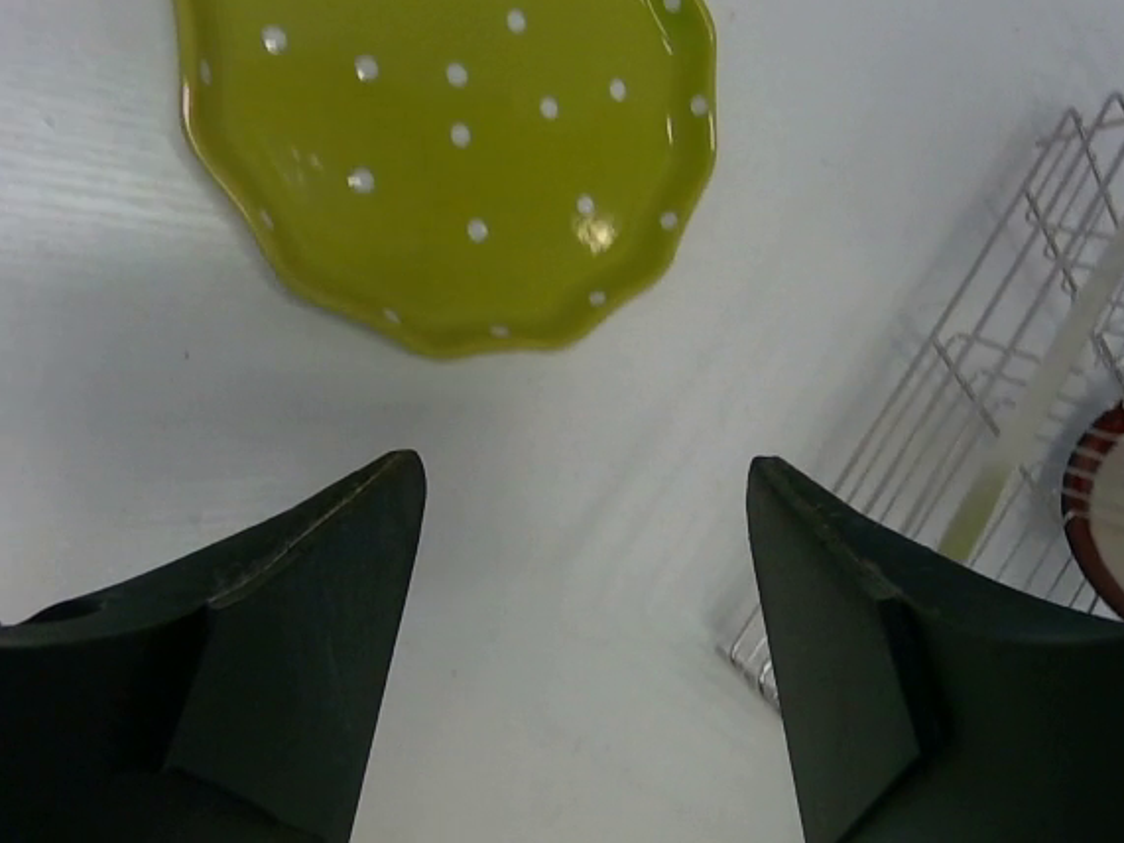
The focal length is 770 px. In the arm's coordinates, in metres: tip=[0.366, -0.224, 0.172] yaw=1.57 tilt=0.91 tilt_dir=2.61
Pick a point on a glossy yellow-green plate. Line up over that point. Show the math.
Glossy yellow-green plate: at (447, 117)
Spot straight below the gripper: (368, 380)
Offset right in the picture ≈ 0.028 m
Offset up in the picture ≈ 0.093 m
Picture right, in the arm's axes = (cos(yaw), sin(yaw)) = (cos(1.57), sin(1.57)) = (0.001, 1.000)
Picture up, in the arm's axes = (-sin(yaw), cos(yaw)) = (-1.000, 0.001)
Move = offset right × picture right + offset up × picture up = 0.028 × (0.001, 1.000) + 0.093 × (-1.000, 0.001) = (-0.093, 0.028) m
Target = tip + move = (0.366, -0.224) + (-0.093, 0.028) = (0.273, -0.196) m
Length of the move = √((-0.093)² + 0.028²) = 0.097 m
Lined up already (within 0.02 m)? 0.097 ≥ 0.02, so no
